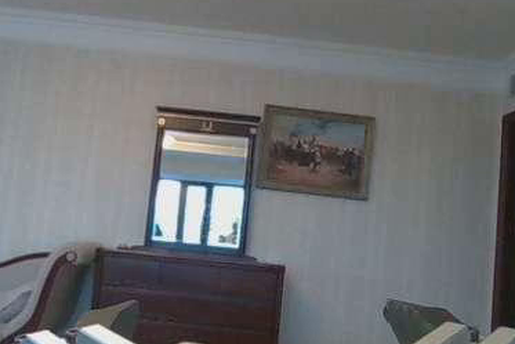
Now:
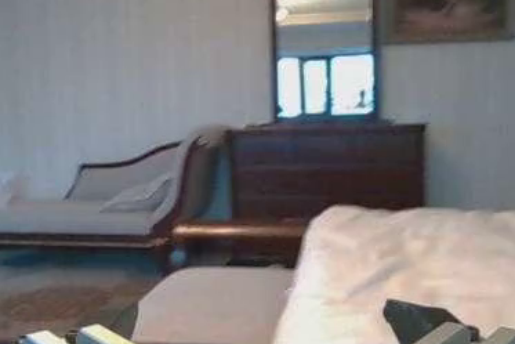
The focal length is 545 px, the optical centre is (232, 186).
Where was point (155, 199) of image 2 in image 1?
[11, 310]
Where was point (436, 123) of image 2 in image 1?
[295, 266]
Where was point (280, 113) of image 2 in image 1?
[153, 237]
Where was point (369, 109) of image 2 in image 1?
[236, 245]
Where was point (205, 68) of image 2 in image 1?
[85, 184]
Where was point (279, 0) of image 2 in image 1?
[166, 134]
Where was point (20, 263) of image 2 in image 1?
out of view
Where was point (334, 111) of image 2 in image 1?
[204, 242]
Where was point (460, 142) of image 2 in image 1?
[315, 286]
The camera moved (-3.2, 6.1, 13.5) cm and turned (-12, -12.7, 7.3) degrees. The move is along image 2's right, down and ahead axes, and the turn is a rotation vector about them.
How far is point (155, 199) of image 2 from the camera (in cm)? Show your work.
Match in image 1: (11, 310)
Lens distortion: small
Without the rotation = (11, 310) rotated by (12, 12.7, -7.3) degrees = (155, 207)
Parallax in y = 207 - 199 = 8 px, too small to triangulate
Estimated depth ~ 320.2 cm
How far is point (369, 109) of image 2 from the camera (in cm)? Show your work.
Match in image 1: (236, 245)
Lens distortion: small
Without the rotation = (236, 245) rotated by (12, 12.7, -7.3) degrees = (359, 121)
Parallax in y = 121 - 109 = 12 px
Pixels from centre = 121 - 186 = -65 px
Depth = (focal length * move down - pixels from centre * move ahead) / parallax = (545 * 6.1 - (-65) * 13.5) / 12 = (3324.5 - (-877.5)) / 12 = 4202 / 12 = 350.2 cm
